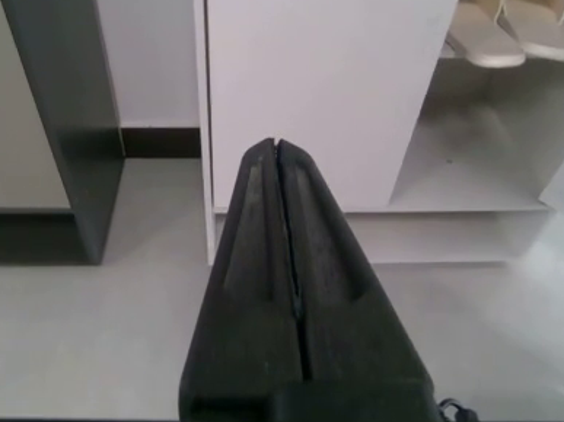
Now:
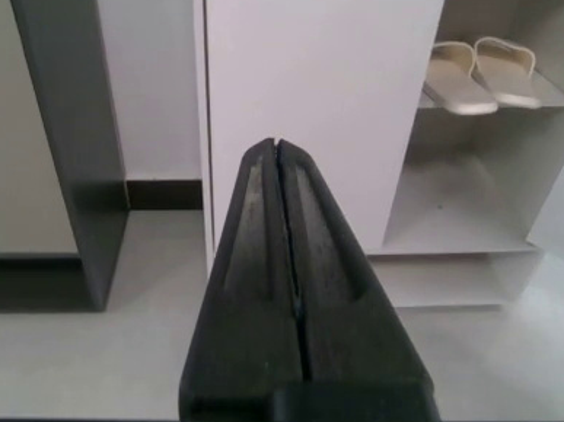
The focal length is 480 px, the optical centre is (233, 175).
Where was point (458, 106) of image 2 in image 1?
[482, 58]
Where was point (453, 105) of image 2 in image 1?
[477, 57]
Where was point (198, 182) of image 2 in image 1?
[197, 130]
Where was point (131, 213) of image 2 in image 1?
[127, 161]
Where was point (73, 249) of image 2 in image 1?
[65, 205]
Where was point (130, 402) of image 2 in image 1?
[128, 356]
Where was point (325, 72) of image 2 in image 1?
[338, 19]
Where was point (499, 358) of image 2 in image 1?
[500, 316]
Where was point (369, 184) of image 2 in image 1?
[379, 141]
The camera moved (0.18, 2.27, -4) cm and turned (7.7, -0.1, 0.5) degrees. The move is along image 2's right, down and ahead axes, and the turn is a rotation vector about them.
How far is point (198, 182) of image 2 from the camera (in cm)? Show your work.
In image 1: (197, 130)
Lens distortion: small
Without the rotation = (197, 130) rotated by (-7.7, 0.1, -0.5) degrees = (198, 195)
Shift in y = 195 - 182 = 13 px
Pixels from centre = 195 - 175 = 20 px
Depth = (focal length * move down - pixels from centre * move ahead) / shift = (480 * 2.27 - 20 * (-4)) / 13 = (1089.6 - (-80)) / 13 = 1169.6 / 13 = 90.0 cm
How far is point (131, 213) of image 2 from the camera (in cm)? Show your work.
In image 1: (127, 161)
Lens distortion: small
Without the rotation = (127, 161) rotated by (-7.7, 0.1, -0.5) degrees = (127, 227)
Shift in y = 227 - 213 = 14 px
Pixels from centre = 227 - 175 = 52 px
Depth = (focal length * move down - pixels from centre * move ahead) / shift = (480 * 2.27 - 52 * (-4)) / 14 = (1089.6 - (-208)) / 14 = 1297.6 / 14 = 92.7 cm
